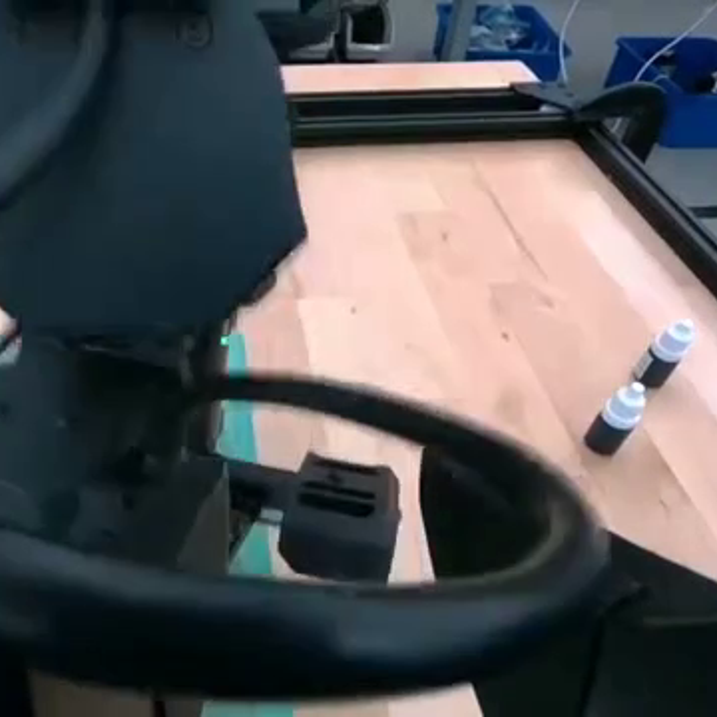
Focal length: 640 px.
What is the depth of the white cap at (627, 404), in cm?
33.3
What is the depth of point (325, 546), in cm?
18.1
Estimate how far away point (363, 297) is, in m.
0.452
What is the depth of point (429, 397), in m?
0.389
